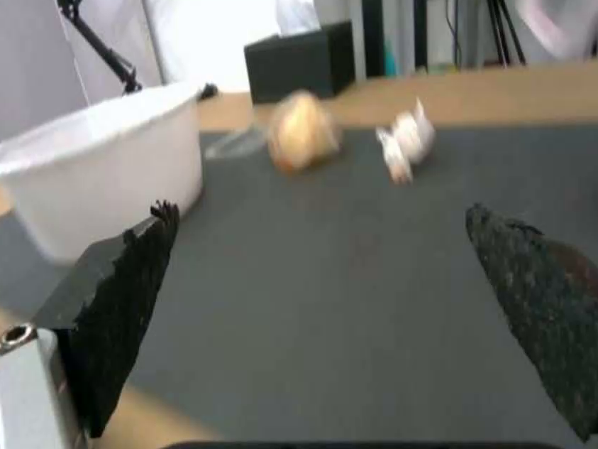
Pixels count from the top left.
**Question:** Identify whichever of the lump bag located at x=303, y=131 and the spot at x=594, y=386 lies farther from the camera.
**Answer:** lump bag located at x=303, y=131

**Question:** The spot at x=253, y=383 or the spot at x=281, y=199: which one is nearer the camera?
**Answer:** spot at x=253, y=383

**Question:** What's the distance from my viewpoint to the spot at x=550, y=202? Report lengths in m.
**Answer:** 0.276

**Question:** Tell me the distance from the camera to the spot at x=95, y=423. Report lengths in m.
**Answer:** 0.080

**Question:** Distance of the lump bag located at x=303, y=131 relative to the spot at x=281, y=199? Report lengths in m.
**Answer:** 0.081

